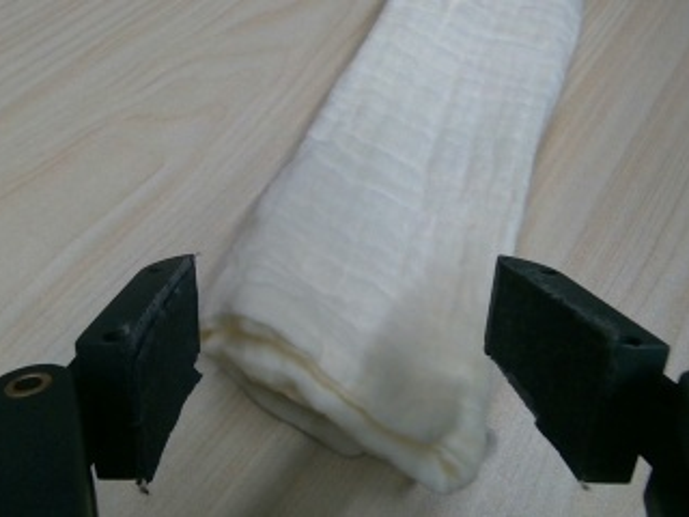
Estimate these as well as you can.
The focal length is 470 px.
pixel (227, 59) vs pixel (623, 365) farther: Pixel (227, 59).
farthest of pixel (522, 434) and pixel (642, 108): Pixel (642, 108).
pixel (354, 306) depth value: 14.1 cm.
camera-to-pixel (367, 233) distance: 15.3 cm.
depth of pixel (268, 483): 11.8 cm.
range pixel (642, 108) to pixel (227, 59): 16.5 cm.
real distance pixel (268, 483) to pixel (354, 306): 5.4 cm.
